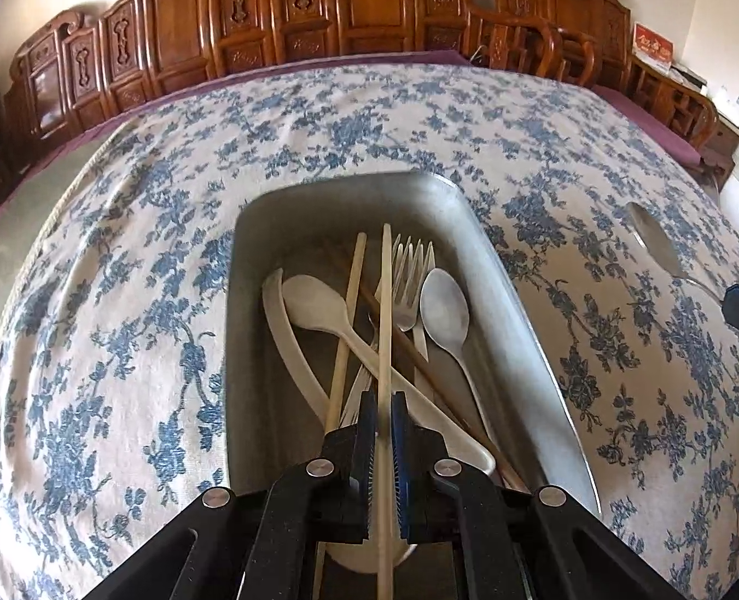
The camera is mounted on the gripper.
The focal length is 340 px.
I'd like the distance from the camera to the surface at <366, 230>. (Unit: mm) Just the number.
209

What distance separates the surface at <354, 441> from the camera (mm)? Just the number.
91

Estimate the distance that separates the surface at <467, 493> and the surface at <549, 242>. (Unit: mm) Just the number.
218

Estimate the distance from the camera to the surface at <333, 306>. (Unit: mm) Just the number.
169

